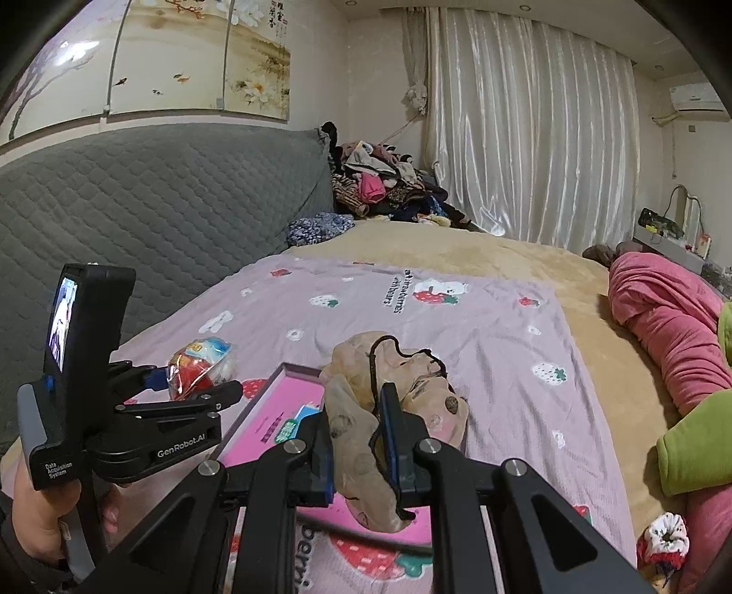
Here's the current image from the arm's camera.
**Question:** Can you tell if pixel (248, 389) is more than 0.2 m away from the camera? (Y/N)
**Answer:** Y

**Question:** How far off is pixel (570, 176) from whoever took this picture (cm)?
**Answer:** 175.4 cm

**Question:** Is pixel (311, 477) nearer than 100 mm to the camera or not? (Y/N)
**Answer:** Y

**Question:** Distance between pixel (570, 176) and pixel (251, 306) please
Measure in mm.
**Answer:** 2700 mm

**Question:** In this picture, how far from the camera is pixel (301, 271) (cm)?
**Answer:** 85.6 cm

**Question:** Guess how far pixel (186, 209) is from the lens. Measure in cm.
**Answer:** 71.4 cm

